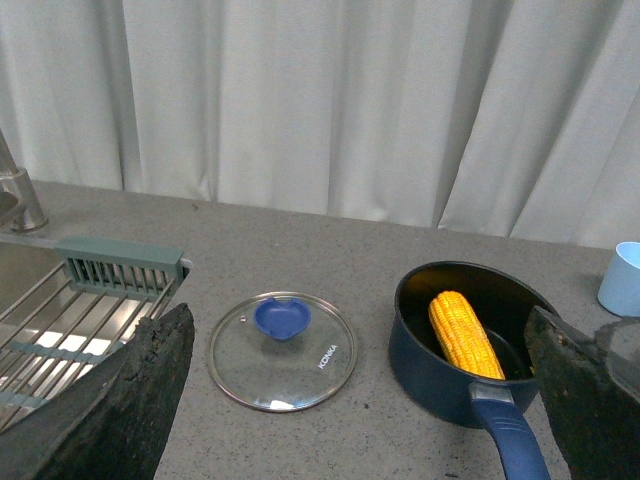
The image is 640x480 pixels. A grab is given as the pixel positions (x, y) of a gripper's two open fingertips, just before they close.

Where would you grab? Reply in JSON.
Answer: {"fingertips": [[244, 335], [319, 334]]}

